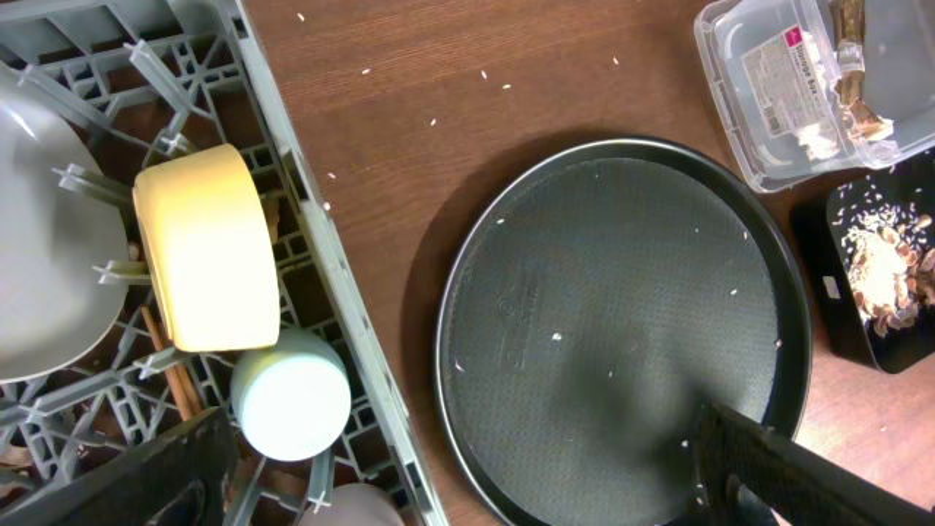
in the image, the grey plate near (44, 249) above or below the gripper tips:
above
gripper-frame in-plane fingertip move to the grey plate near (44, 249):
265 millimetres left; 49 millimetres down
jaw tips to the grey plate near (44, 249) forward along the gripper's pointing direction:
196 millimetres
